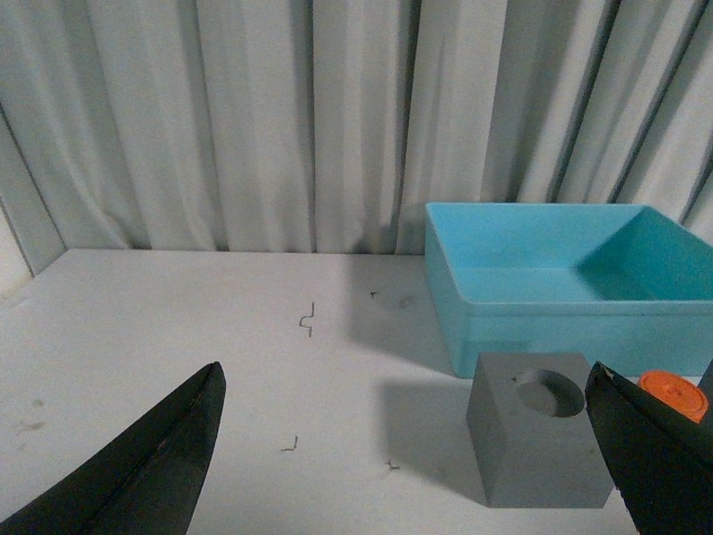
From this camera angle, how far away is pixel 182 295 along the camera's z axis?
1.902 feet

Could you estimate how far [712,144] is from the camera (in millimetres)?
593

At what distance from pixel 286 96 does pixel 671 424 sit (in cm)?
55.7

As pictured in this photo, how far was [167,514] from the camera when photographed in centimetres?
7.7

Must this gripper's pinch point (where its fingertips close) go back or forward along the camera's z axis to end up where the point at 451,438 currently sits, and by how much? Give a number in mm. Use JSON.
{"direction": "forward", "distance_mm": 295}

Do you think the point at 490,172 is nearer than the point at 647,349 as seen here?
No

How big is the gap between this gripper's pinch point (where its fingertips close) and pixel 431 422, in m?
0.337

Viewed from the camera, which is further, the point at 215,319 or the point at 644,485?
the point at 215,319

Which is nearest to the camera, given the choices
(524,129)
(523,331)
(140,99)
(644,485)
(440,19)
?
(644,485)

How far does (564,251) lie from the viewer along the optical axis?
643 millimetres

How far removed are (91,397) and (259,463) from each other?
7.54 inches

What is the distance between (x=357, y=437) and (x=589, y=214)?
0.453m

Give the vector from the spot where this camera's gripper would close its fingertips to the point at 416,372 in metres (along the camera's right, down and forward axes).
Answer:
(0.055, 0.083, 0.368)

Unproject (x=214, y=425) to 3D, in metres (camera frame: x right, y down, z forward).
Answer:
(-0.030, 0.032, 0.094)

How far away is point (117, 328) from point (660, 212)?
70.8cm

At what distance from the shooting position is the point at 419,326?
0.536 m

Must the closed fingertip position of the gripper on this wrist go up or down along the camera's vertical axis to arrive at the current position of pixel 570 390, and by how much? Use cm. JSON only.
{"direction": "down", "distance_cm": 6.9}

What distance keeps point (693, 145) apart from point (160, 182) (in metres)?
0.721

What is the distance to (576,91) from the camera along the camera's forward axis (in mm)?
556

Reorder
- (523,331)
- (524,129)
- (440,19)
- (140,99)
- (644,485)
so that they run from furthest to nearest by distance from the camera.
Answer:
(524,129) > (140,99) > (440,19) > (523,331) > (644,485)

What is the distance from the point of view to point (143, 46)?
0.504 meters

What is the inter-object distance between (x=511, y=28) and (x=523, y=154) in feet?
0.519

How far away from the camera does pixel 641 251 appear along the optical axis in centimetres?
61.8

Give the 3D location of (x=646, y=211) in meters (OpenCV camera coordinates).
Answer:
(0.402, -0.087, 0.609)

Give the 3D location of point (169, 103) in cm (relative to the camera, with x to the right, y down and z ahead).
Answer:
(-23.0, -21.1, 54.6)

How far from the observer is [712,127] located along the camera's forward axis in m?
0.574

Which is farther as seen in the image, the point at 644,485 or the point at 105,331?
the point at 105,331
